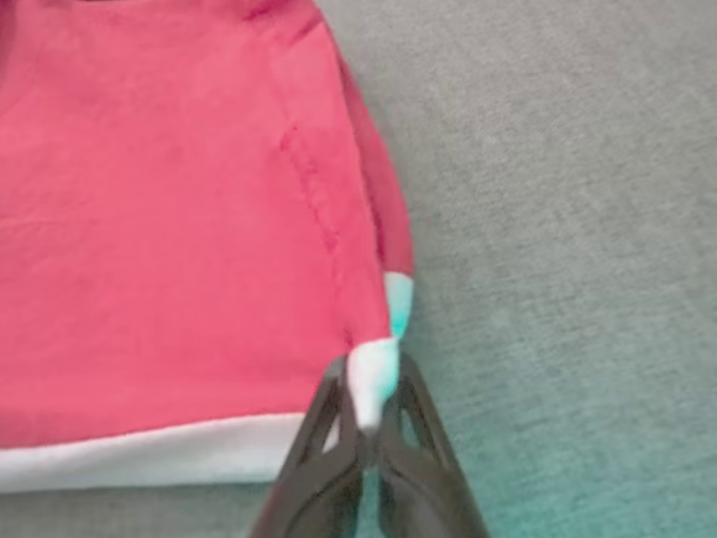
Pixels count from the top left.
depth reading for pixel (263,309): 11.6 cm
pixel (355,62) z distance from camera: 19.0 cm
closer: pixel (156,43) or pixel (104,260): Pixel (104,260)
viewer distance to pixel (629,426): 10.7 cm
